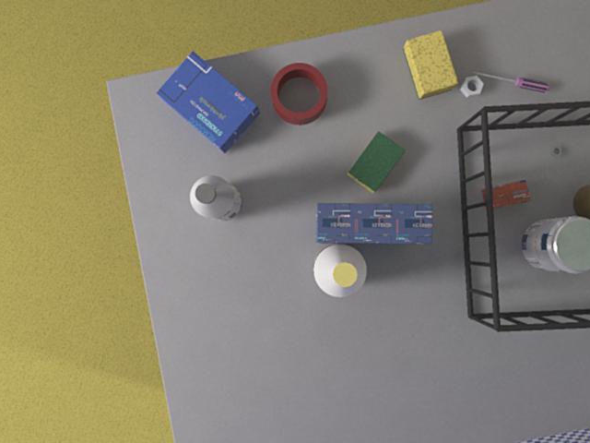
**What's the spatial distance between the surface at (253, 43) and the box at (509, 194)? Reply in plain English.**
~100.0 centimetres

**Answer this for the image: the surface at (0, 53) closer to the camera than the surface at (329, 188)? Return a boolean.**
false

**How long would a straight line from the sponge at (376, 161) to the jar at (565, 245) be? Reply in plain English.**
Approximately 32.8 centimetres.

